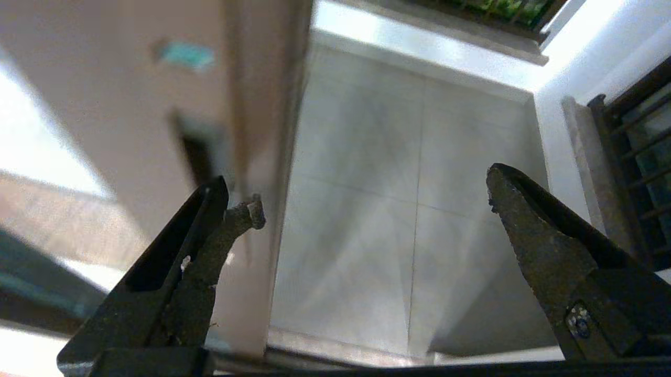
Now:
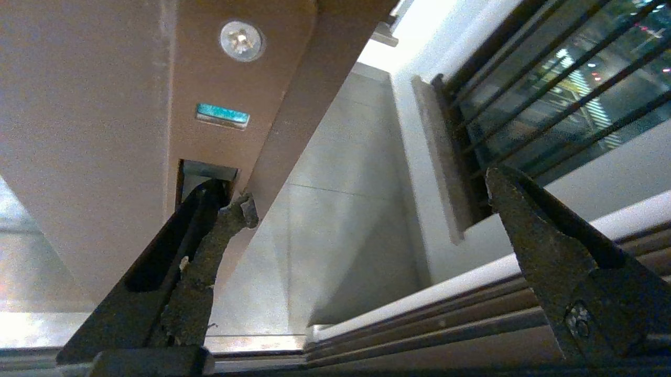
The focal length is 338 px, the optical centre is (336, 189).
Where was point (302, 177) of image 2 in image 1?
[429, 197]
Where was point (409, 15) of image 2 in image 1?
[561, 34]
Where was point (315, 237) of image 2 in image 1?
[441, 261]
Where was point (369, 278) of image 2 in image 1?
[496, 314]
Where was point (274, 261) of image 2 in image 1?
[399, 279]
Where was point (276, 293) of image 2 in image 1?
[398, 311]
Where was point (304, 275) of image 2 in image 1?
[427, 298]
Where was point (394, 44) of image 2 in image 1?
[543, 62]
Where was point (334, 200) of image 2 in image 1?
[463, 225]
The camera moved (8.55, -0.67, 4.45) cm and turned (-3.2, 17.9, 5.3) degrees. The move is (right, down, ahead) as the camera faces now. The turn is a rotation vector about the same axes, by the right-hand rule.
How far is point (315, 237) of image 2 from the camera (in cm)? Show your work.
Match in image 1: (441, 261)
Lens distortion: small
Corrected for the turn = (441, 261) rotated by (3.2, -17.9, -5.3) degrees = (337, 234)
Parallax in x = 337 − 315 = 22 px
Pixels from centre = 337 − 336 = 1 px
Depth = (focal length × move right − pixels from centre × move ahead) ÷ parallax = (338 × 8.55 − 1 × 4.45) ÷ 22 = (2889.9 − 4.45) ÷ 22 = 2885.45 ÷ 22 = 131.2 cm
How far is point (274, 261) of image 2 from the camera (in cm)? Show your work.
Match in image 1: (399, 279)
Lens distortion: small
Corrected for the turn = (399, 279) rotated by (3.2, -17.9, -5.3) degrees = (299, 257)
Parallax in x = 299 − 274 = 25 px
Pixels from centre = 299 − 336 = -37 px
Depth = (focal length × move right − pixels from centre × move ahead) ÷ parallax = (338 × 8.55 − (-37) × 4.45) ÷ 25 = (2889.9 − (-164.65)) ÷ 25 = 3054.55 ÷ 25 = 122.2 cm
